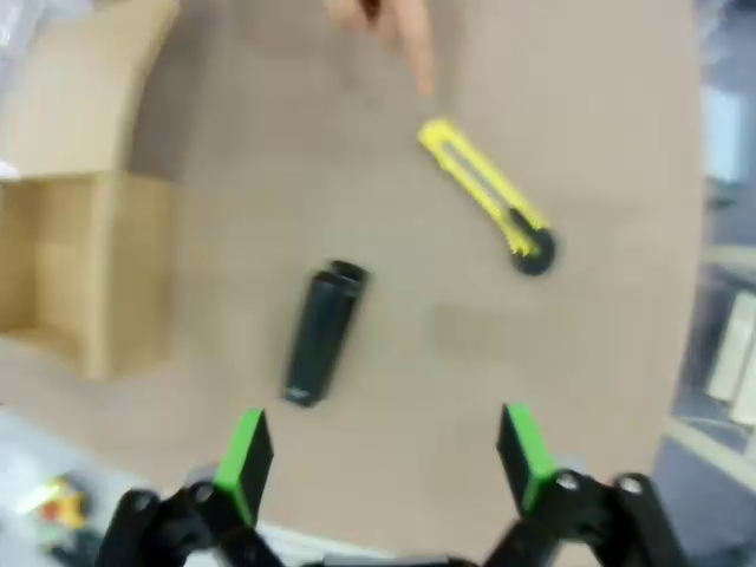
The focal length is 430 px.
* **true length of the stapler:** 123 millimetres
* **depth of the stapler:** 311 millimetres
* **the box distance from viewpoint:** 414 millimetres
